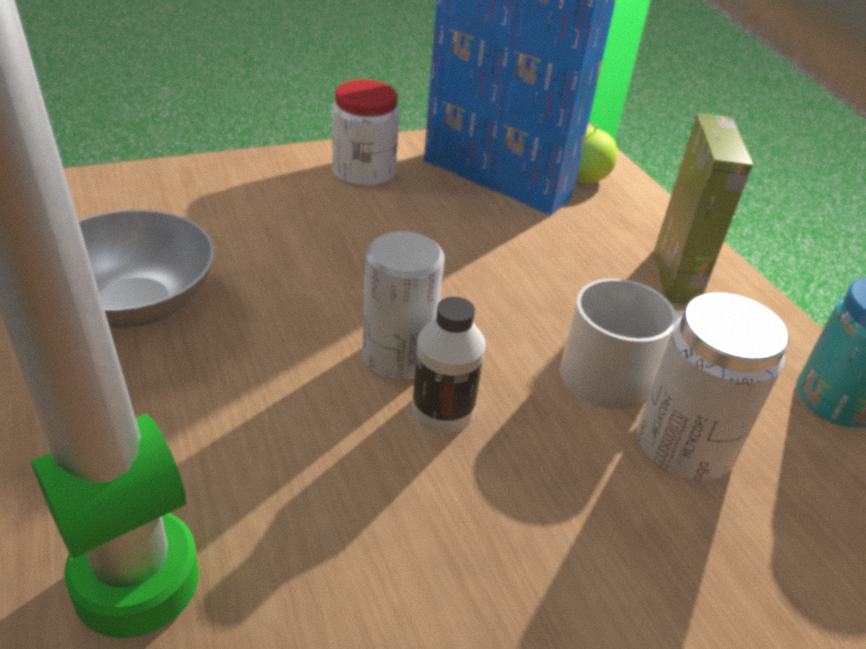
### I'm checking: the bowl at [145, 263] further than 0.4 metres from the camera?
yes

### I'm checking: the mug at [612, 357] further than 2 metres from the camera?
no

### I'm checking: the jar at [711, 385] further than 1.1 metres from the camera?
no

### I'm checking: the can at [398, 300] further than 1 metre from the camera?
no

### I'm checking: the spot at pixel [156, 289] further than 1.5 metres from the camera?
no

